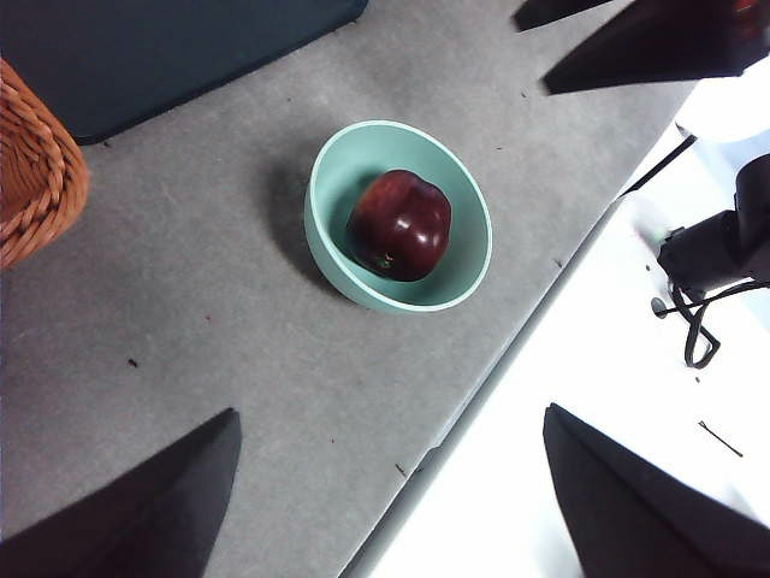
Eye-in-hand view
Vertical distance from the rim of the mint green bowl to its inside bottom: 0.05m
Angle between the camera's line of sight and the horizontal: 57°
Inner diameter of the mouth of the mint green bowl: 0.11m
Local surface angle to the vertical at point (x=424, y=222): 79°
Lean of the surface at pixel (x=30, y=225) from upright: 87°
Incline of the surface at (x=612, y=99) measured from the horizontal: 0°
